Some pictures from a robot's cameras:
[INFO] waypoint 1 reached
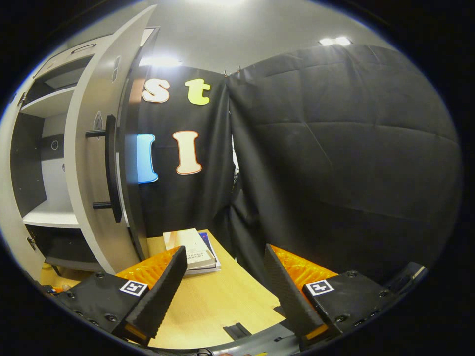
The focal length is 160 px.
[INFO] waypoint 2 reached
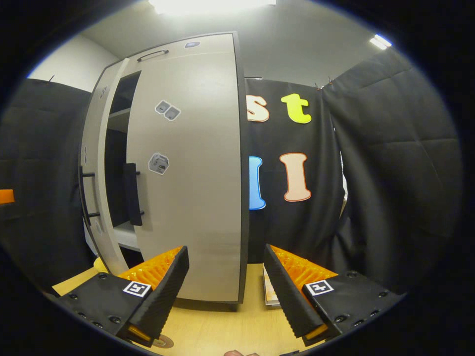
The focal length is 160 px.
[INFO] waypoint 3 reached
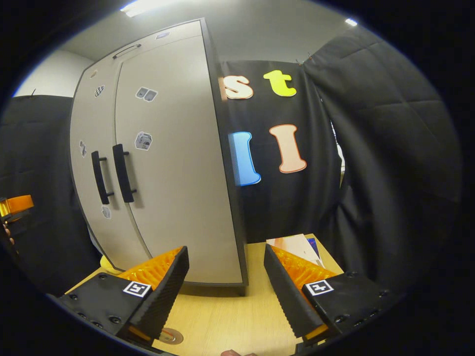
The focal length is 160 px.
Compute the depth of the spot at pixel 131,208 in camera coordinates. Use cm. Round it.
Close to 32 cm.

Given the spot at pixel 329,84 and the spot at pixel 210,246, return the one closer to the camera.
The spot at pixel 210,246 is closer to the camera.

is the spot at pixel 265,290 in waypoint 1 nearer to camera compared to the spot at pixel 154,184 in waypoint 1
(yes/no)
Yes.

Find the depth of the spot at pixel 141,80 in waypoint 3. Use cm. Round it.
Looks like 26 cm.

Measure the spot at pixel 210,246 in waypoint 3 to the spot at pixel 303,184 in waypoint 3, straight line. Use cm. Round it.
Estimated: 73 cm.

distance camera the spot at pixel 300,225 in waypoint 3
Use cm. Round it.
Its depth is about 92 cm.

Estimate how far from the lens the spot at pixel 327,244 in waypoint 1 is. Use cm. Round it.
That's 57 cm.

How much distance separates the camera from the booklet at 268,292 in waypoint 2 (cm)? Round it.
Its depth is about 42 cm.

